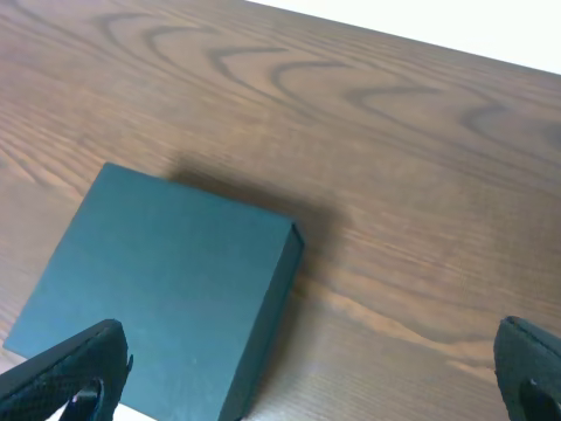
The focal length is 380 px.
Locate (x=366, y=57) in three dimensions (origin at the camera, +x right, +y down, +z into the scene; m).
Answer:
(0.109, -0.193, 0.472)

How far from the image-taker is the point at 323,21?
1.655 feet

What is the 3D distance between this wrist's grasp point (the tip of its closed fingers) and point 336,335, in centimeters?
28.9

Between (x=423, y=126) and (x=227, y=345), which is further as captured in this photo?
(x=423, y=126)

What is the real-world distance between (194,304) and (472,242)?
274 mm

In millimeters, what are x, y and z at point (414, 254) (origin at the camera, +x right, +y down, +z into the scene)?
(137, 45, 379)

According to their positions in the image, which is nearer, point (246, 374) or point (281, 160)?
point (246, 374)

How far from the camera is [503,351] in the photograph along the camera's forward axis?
0.289ft

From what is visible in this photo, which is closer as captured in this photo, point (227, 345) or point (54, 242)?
point (227, 345)

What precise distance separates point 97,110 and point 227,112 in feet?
0.592

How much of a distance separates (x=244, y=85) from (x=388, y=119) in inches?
7.39

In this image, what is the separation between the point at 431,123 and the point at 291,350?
29.2 cm

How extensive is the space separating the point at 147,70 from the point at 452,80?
0.398 m

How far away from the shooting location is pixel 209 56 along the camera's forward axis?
0.517 metres

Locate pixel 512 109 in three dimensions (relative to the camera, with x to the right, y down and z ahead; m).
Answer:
(0.265, -0.115, 0.413)

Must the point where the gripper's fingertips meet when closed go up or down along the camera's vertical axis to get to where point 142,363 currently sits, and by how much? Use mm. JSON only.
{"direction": "down", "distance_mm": 86}

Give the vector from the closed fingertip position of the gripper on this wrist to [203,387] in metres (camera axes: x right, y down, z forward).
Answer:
(-0.064, 0.100, 0.196)

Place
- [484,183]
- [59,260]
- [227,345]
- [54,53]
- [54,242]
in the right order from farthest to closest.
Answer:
[54,53] → [54,242] → [484,183] → [59,260] → [227,345]

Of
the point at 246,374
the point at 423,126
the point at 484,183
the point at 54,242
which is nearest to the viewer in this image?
the point at 246,374

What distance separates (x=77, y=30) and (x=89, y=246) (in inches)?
15.61

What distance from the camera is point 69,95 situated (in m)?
0.536

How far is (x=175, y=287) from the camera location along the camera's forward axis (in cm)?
32.3

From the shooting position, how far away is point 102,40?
56.2 centimetres

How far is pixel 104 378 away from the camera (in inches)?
3.50

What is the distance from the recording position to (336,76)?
0.470 m

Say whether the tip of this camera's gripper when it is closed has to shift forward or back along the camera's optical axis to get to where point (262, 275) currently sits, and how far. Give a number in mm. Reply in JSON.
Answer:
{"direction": "forward", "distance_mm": 219}

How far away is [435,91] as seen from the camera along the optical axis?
0.438 metres
